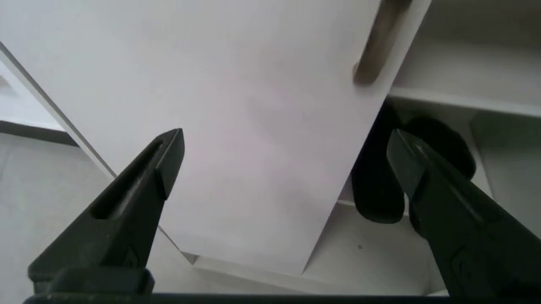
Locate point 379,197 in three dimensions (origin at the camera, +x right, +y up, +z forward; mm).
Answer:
(155, -66, 391)

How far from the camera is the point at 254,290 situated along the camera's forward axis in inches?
24.87

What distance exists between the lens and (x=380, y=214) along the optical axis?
1.248 feet

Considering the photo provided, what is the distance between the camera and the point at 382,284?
523 millimetres

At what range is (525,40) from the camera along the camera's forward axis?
269mm

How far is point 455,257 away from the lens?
0.278 feet

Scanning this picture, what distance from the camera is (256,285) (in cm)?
63.5

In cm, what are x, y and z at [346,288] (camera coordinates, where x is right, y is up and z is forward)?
(14.7, -26.4, 52.6)

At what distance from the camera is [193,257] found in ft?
2.245

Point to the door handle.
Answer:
[378,42]

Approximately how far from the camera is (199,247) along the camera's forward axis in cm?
55.5

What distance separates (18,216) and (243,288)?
667mm
